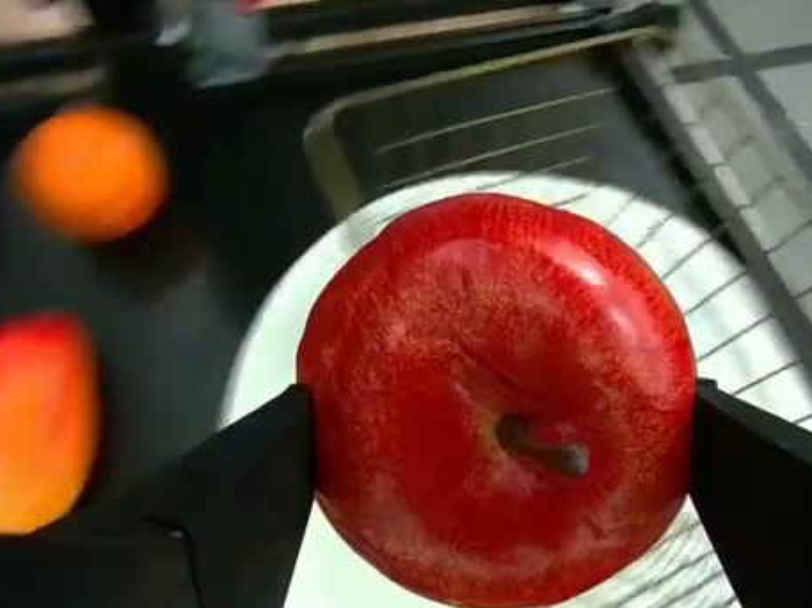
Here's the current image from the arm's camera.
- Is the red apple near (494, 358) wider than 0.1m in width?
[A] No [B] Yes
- [A]
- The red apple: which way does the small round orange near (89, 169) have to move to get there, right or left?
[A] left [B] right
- [B]
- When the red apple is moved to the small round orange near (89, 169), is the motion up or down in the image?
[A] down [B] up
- [B]
